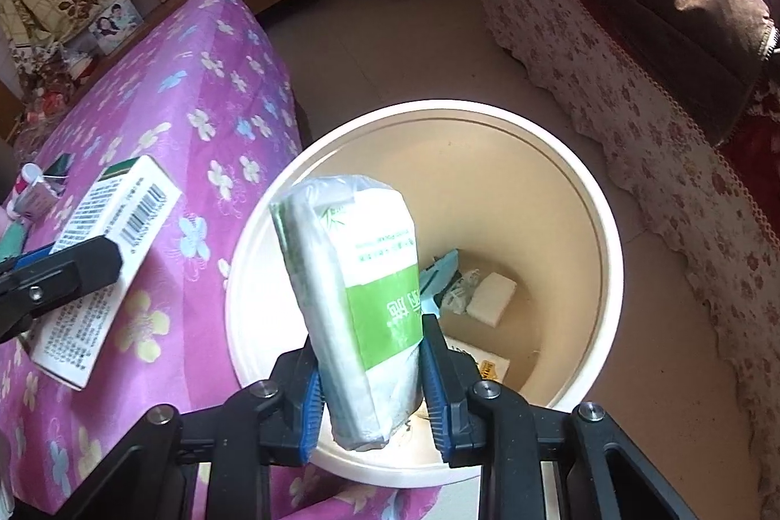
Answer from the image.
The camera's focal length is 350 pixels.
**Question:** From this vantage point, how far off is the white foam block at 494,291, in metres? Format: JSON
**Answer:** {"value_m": 0.397}

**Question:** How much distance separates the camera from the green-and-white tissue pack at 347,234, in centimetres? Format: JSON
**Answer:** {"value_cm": 9.1}

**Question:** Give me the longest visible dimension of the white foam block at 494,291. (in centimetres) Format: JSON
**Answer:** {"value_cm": 6.1}

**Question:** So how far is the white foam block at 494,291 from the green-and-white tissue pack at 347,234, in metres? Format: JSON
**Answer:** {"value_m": 0.350}

